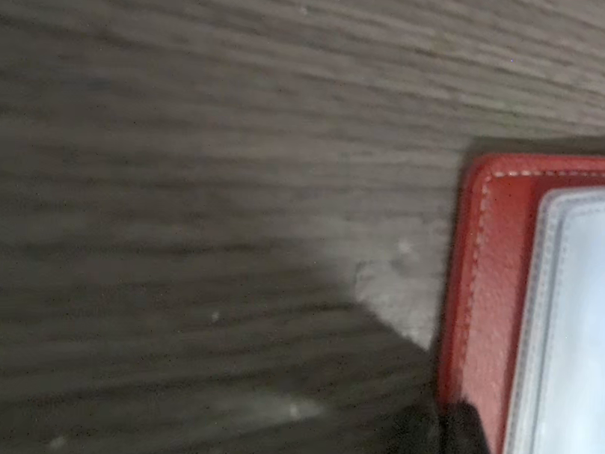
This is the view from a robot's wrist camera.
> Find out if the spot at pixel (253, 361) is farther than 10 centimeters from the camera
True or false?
False
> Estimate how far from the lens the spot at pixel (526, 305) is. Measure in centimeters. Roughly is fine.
9 centimeters
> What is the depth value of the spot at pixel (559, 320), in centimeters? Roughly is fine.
9 centimeters
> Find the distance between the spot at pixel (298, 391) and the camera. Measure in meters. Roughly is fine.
0.08 meters
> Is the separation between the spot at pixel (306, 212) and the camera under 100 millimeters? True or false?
True
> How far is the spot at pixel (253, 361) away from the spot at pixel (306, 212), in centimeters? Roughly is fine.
2 centimeters
